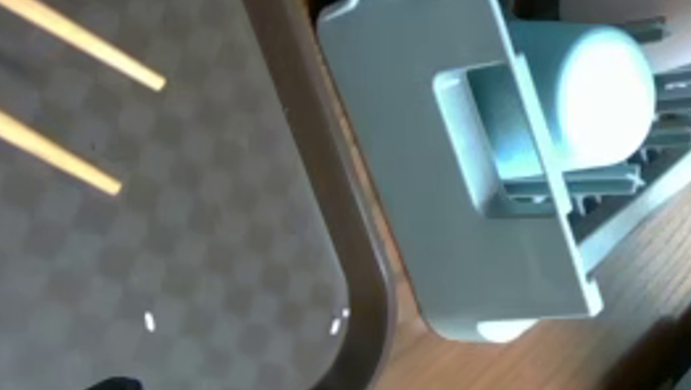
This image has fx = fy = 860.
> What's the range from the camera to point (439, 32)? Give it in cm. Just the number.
32.5
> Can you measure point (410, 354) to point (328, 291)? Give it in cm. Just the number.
5.8
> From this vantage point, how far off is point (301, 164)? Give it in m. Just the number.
0.371
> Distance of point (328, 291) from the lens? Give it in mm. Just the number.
378
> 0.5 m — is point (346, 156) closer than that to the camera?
yes
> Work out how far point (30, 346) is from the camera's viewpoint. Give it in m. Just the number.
0.313
